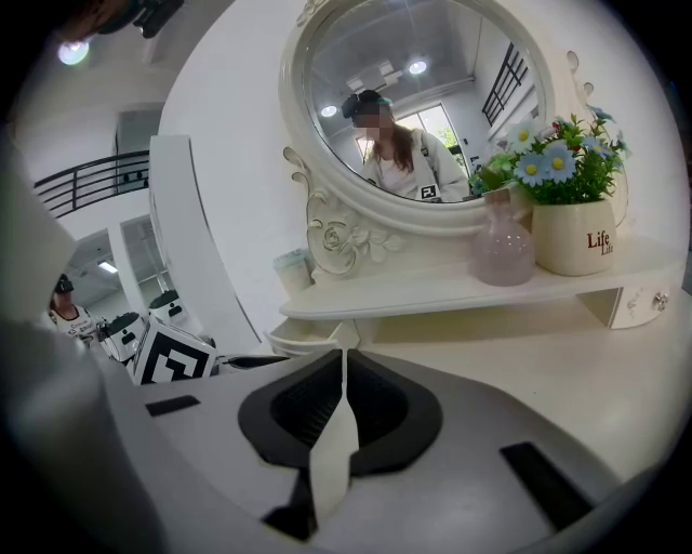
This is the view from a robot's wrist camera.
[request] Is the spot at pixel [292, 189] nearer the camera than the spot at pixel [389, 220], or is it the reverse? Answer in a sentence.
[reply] That would be the spot at pixel [389, 220].
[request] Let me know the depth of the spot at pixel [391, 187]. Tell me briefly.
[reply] Roughly 253 mm from the viewpoint.
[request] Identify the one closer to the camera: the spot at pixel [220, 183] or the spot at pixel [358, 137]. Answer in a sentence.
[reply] The spot at pixel [358, 137] is nearer the lens.
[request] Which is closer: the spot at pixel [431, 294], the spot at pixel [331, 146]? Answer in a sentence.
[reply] Pretty sure it's the spot at pixel [431, 294].
